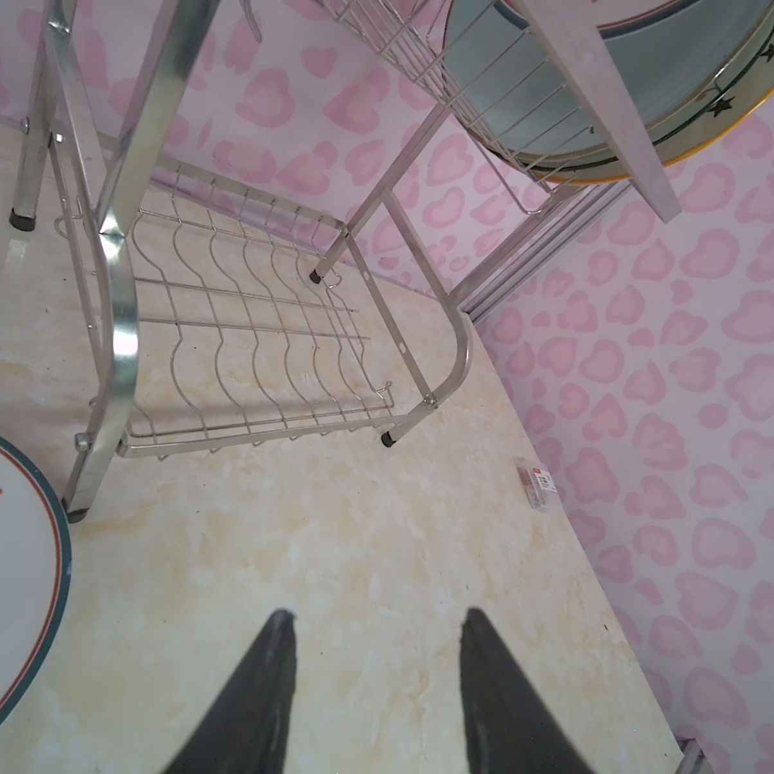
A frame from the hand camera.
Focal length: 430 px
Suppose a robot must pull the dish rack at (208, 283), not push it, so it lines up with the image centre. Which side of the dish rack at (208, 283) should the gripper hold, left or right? Right.
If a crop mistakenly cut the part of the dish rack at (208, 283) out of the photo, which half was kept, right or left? Right.
